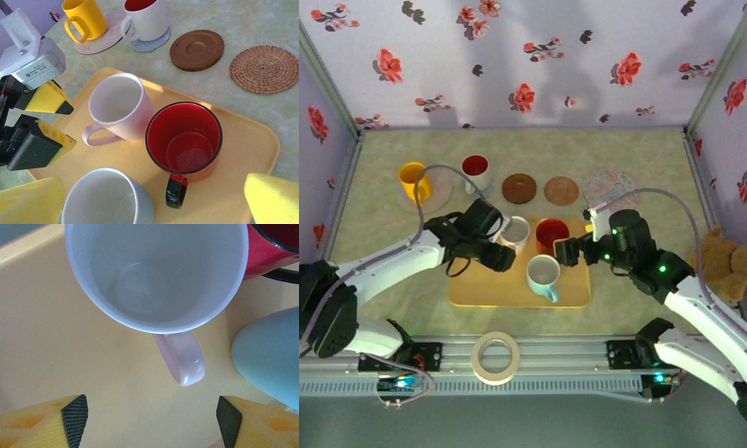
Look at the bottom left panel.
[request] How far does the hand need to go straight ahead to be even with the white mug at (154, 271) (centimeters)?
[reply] 11.2 centimeters
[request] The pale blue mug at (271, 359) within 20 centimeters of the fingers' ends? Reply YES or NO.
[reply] YES
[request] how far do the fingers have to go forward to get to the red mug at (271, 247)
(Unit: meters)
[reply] 0.053 meters
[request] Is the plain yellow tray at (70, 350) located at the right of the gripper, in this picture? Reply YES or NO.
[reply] NO
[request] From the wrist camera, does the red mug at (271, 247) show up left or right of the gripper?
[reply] right
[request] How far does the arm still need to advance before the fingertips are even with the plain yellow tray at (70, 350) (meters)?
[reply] 0.072 meters
